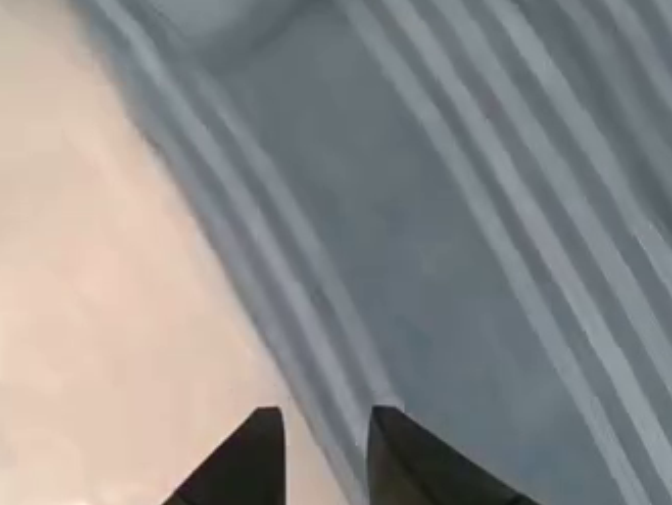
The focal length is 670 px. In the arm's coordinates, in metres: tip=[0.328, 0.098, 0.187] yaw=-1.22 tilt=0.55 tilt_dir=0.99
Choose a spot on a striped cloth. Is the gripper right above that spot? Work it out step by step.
Striped cloth: pixel (499, 191)
Where the gripper would land: (431, 401)
Error right in the picture ≈ 0.027 m
Error up in the picture ≈ 0.084 m
Picture right, in the arm's axes = (cos(yaw), sin(yaw)) = (cos(-1.22), sin(-1.22)) = (0.344, -0.939)
Picture up, in the arm's axes = (-sin(yaw), cos(yaw)) = (0.939, 0.344)
Move = error right × picture right + error up × picture up = 0.027 × (0.344, -0.939) + 0.084 × (0.939, 0.344) = (0.088, 0.004) m
Target = tip + move = (0.328, 0.098) + (0.088, 0.004) = (0.416, 0.102) m
Length of the move = √(0.088² + 0.004²) = 0.088 m
Lined up (within 0.02 m)? 0.088 ≥ 0.02, so no
